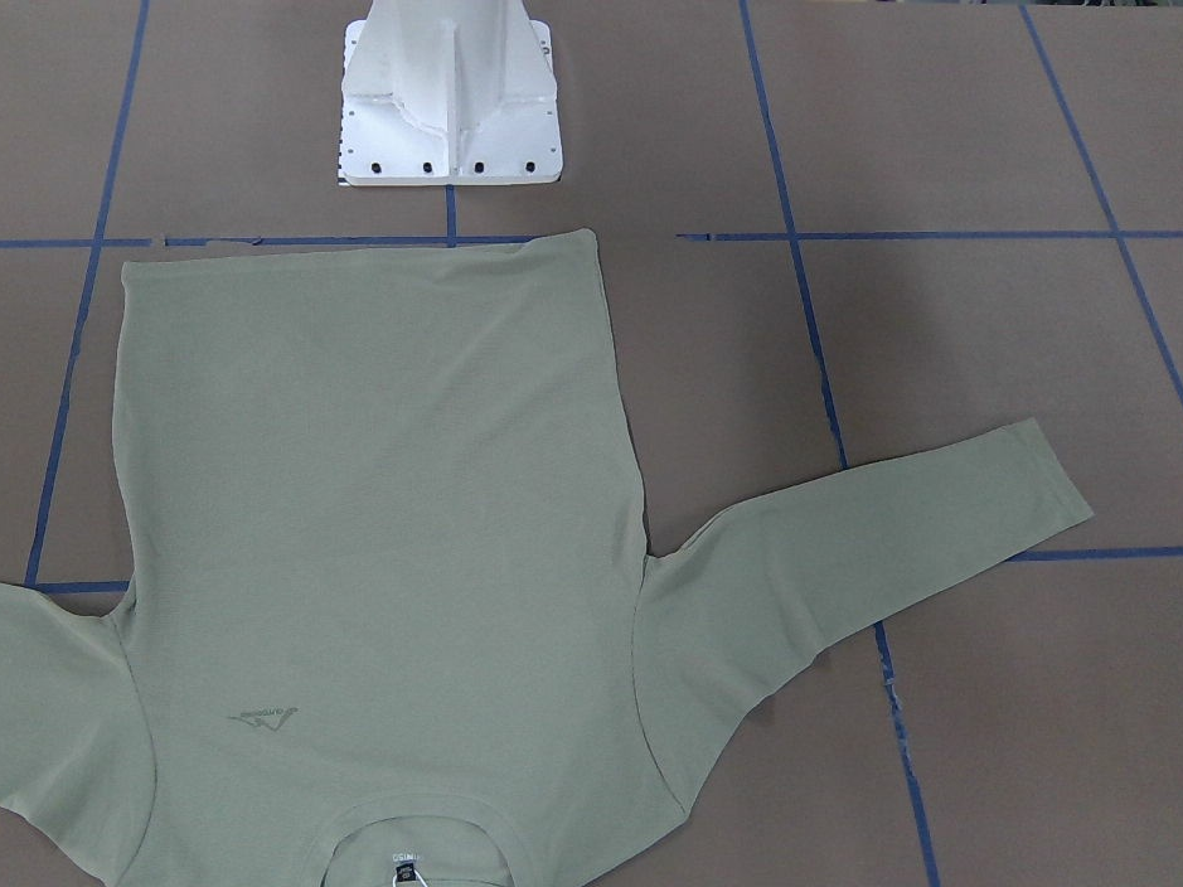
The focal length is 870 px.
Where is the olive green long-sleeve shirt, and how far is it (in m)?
(396, 601), 0.814 m
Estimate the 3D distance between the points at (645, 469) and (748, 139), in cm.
47.8
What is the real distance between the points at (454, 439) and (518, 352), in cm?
12.5
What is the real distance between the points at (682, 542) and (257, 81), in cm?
77.4
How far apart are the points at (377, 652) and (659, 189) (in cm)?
63.3
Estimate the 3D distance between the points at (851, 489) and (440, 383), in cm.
43.5
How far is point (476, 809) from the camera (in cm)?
74.1
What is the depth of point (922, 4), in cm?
119.0
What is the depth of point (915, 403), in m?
0.93
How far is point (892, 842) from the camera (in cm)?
74.7
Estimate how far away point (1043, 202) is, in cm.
106.5
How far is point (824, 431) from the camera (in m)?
0.92
